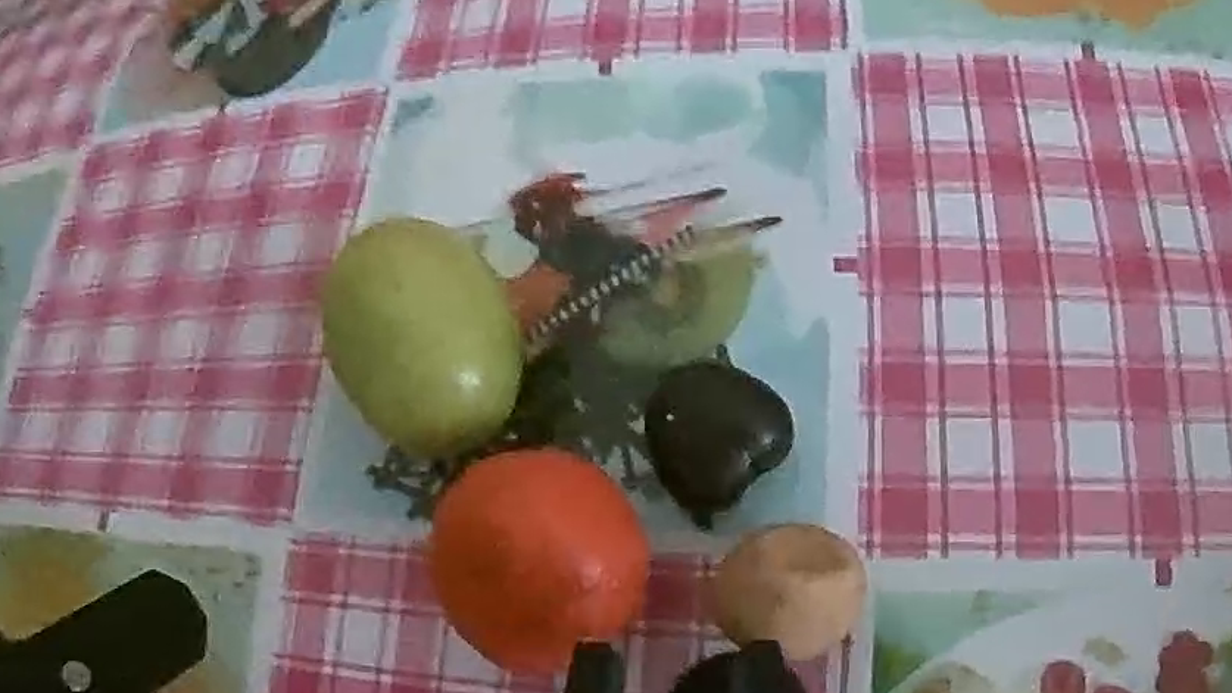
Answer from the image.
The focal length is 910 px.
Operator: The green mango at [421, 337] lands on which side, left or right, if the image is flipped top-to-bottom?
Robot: left
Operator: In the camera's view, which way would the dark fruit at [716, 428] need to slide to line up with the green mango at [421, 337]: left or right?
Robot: left
